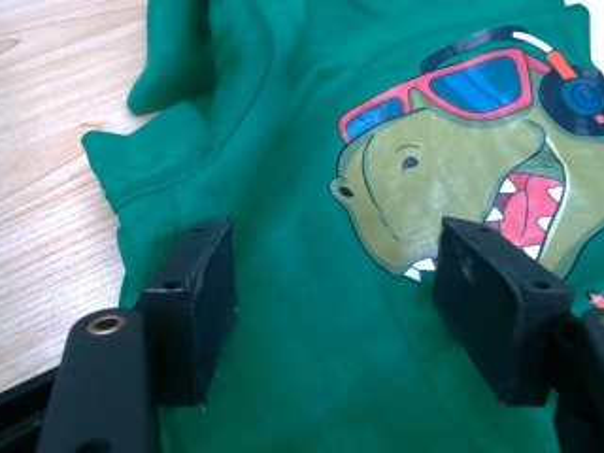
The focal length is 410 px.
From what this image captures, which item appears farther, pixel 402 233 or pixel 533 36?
pixel 533 36

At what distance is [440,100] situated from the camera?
128 millimetres

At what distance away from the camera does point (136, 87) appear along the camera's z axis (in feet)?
0.46

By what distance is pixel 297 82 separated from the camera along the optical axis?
134mm

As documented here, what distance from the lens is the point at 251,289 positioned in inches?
3.70

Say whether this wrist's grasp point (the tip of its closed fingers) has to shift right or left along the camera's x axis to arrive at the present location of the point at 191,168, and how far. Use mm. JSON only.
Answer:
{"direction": "left", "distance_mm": 38}

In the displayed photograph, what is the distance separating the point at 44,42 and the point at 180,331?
0.15 m

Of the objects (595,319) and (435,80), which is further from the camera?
(435,80)

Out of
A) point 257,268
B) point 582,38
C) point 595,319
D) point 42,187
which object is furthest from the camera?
point 582,38

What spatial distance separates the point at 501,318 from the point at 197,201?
0.07 m

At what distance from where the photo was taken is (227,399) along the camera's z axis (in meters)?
0.08

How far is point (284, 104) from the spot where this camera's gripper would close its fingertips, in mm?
49

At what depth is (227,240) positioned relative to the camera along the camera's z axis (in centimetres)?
8.9

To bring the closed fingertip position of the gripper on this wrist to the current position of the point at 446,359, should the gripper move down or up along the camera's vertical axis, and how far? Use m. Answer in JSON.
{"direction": "down", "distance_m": 0.021}

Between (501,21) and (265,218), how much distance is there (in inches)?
4.92

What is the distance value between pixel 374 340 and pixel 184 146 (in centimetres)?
7.4

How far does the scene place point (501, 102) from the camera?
0.13 m

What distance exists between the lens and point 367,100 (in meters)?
0.13

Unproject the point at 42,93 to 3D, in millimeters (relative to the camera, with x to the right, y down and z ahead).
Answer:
(-95, -49, 146)

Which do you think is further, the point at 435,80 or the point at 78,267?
the point at 435,80

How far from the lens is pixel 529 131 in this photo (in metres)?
0.12

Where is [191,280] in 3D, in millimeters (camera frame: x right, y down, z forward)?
(-19, 9, 69)

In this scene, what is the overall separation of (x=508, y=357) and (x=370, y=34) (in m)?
0.12

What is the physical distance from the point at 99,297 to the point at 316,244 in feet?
0.19

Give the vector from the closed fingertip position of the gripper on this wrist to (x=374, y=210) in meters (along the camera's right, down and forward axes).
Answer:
(0.010, -0.011, -0.010)

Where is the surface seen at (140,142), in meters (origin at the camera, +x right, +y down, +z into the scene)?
(-0.048, -0.025, 0.120)

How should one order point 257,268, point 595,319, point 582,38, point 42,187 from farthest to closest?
point 582,38
point 42,187
point 257,268
point 595,319
